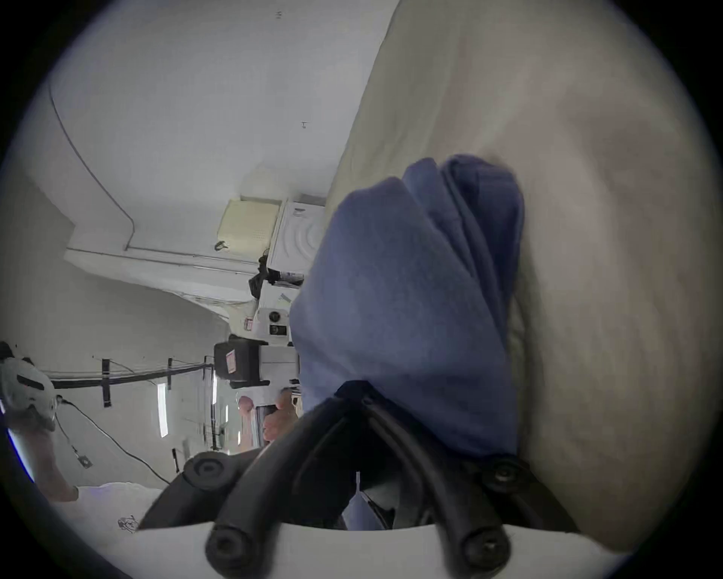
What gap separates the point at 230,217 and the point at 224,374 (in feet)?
5.42

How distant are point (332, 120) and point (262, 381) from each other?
1224mm

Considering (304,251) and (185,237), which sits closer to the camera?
(304,251)

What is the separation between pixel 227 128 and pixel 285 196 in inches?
29.14

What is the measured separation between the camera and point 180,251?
1859 millimetres

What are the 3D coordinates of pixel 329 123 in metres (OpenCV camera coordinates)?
(-0.171, -0.899, 0.920)

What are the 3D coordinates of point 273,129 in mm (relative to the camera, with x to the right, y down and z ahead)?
(-508, -924, 939)

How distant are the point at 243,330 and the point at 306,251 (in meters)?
0.70

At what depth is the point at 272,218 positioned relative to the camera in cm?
151.5

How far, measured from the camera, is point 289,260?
131.2 cm

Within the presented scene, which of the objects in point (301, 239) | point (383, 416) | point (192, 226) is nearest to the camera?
point (383, 416)

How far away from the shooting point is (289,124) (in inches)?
36.08

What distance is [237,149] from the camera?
3.429 feet

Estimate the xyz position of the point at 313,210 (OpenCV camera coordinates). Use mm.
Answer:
(-351, -576, 1460)

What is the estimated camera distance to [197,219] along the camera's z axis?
178.8cm

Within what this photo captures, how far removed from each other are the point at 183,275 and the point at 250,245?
118.0 centimetres

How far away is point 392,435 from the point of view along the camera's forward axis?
0.211 ft

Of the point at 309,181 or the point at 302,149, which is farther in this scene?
the point at 309,181

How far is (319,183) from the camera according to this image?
4.633 ft

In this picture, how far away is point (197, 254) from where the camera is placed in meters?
1.92

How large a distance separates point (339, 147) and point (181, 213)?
6.107 ft

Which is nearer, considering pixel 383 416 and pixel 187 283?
pixel 383 416

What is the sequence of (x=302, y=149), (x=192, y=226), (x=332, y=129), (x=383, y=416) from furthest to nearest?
(x=192, y=226) > (x=302, y=149) > (x=332, y=129) > (x=383, y=416)
